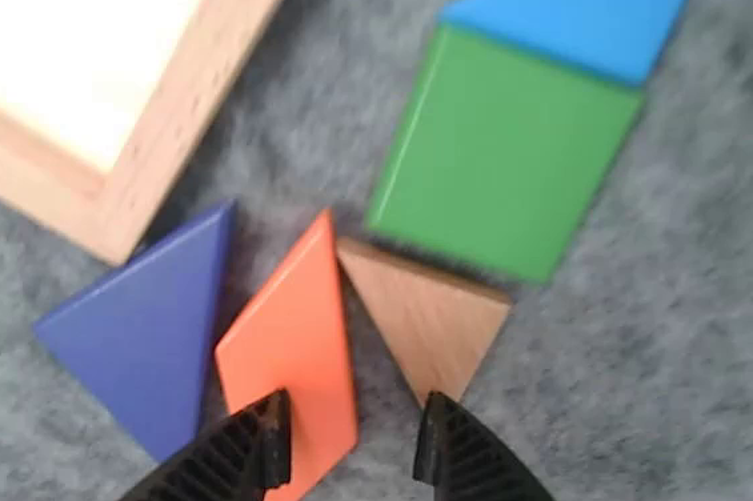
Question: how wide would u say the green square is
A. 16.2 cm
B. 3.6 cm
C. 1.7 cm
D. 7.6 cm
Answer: B

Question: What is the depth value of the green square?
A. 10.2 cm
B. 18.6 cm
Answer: A

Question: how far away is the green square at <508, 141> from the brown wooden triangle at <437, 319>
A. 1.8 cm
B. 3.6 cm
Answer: B

